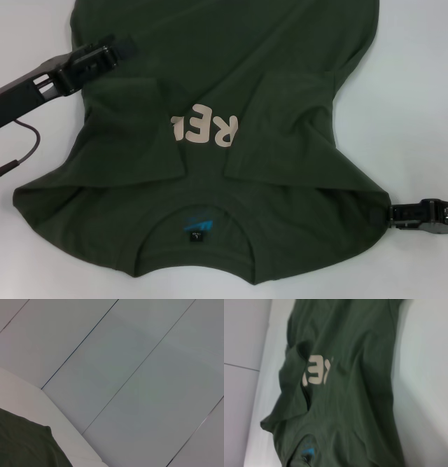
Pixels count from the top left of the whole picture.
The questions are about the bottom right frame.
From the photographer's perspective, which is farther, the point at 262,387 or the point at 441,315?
the point at 262,387

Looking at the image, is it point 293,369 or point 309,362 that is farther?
point 293,369

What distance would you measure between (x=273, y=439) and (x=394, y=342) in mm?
397

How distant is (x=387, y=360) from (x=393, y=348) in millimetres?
15

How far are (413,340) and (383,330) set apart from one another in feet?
0.137

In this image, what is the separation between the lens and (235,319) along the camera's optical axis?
0.909 m

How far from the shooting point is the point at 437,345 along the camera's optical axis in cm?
20.2

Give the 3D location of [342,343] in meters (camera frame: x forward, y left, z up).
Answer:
(0.325, -0.007, 0.062)

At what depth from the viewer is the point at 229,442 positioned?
83.9 centimetres

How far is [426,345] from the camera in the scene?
21.3 cm

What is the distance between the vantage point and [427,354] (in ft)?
0.687

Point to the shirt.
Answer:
[357,386]

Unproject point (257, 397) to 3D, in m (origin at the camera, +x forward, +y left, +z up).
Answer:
(0.849, 0.320, -0.054)

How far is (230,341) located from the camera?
0.886 metres

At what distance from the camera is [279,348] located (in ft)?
2.269

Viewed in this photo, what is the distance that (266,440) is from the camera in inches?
24.41

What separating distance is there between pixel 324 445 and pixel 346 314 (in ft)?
0.678
